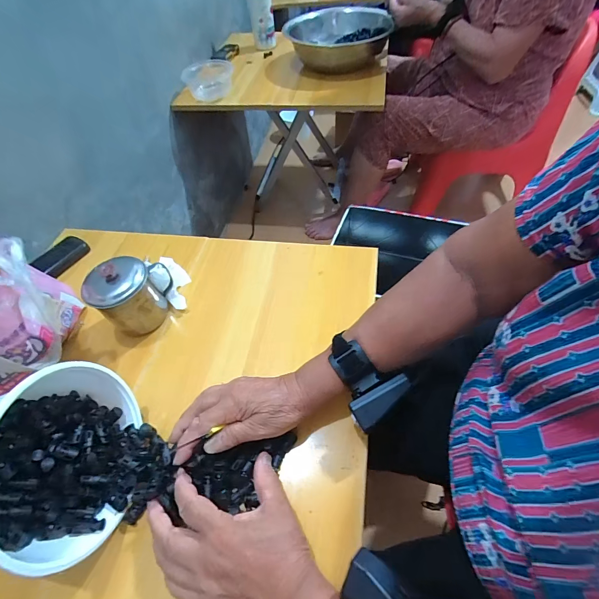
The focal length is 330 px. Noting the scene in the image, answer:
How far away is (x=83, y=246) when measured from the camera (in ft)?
1.931

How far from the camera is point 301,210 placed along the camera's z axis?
4.644 feet

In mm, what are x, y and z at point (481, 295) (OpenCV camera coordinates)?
(173, -4, 313)

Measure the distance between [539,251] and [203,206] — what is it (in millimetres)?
1090

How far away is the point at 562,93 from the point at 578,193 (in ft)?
3.439

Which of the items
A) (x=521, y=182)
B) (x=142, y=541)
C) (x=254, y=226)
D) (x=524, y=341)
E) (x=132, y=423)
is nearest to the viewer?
(x=524, y=341)

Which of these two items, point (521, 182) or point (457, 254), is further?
point (521, 182)

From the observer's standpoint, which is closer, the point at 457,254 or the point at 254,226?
the point at 457,254

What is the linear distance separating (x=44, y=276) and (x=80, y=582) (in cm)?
37.5

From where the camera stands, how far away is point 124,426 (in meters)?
0.378

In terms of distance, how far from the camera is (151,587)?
1.026 ft

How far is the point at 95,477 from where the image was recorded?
335mm

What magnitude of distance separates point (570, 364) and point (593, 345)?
0.017 meters

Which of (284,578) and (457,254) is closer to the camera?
(284,578)

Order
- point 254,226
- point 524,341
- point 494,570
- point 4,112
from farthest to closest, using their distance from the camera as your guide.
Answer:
point 254,226 → point 4,112 → point 494,570 → point 524,341

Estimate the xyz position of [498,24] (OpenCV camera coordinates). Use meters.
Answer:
(0.464, -0.641, 0.768)

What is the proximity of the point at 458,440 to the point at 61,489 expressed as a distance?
1.290 feet

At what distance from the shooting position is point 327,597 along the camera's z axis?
0.829ft

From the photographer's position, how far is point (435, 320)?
0.329 metres

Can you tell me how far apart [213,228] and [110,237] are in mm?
627

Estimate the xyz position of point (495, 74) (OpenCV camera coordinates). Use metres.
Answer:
(0.479, -0.549, 0.807)

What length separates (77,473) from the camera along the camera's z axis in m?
0.330

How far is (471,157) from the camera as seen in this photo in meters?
1.061
